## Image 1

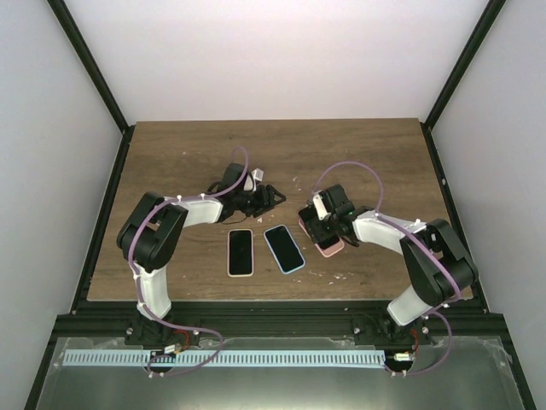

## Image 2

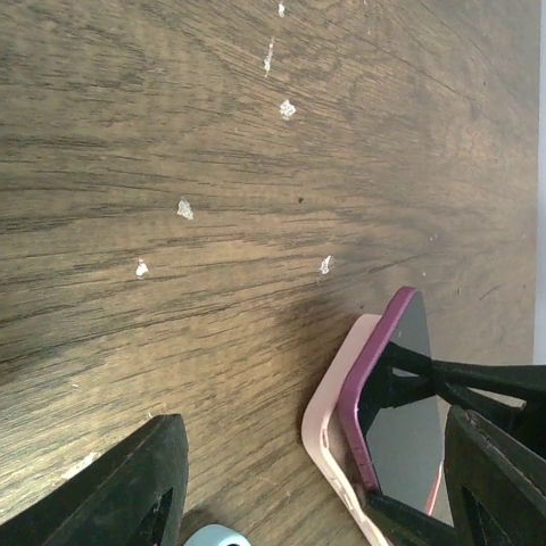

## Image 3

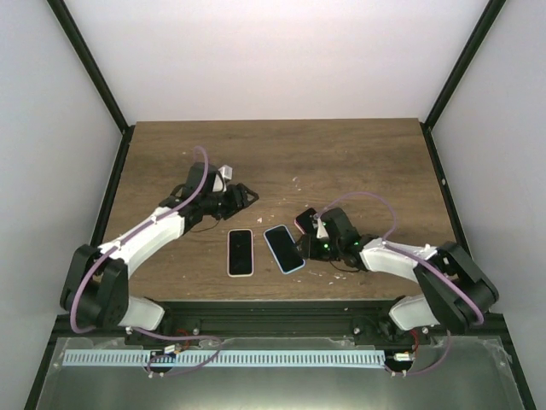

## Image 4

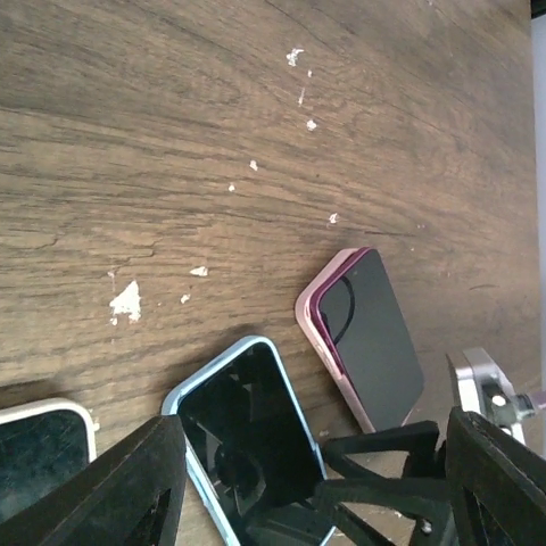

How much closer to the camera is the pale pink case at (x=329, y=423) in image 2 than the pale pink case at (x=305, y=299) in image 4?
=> 113 millimeters
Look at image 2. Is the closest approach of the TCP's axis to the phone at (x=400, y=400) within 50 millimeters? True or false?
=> false
